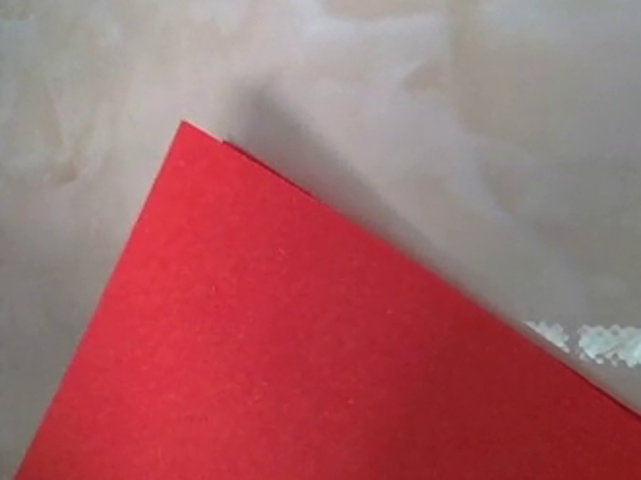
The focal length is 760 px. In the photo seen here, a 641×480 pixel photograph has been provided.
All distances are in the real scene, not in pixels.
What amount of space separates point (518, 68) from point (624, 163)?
1.9cm

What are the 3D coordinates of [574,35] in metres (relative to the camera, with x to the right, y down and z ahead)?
(0.031, -0.024, 0.092)

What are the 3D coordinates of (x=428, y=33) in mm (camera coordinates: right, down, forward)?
(15, -28, 107)

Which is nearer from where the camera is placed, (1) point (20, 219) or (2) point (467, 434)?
(2) point (467, 434)

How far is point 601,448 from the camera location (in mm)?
84

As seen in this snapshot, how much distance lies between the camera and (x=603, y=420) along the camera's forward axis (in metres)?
0.085

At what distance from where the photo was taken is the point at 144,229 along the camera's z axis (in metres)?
0.121

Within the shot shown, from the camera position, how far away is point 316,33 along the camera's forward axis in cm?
12.1

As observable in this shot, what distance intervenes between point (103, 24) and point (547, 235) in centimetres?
10.8

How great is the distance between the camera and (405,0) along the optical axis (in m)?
0.110

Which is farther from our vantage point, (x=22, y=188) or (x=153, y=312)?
(x=22, y=188)

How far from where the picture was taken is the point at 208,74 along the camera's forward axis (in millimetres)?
138

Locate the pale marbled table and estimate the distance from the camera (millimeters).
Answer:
(614,51), 89 millimeters

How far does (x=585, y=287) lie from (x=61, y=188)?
0.396 ft

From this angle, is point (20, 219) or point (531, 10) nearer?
point (531, 10)

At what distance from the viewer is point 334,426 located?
105 mm

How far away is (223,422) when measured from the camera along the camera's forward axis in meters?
0.113
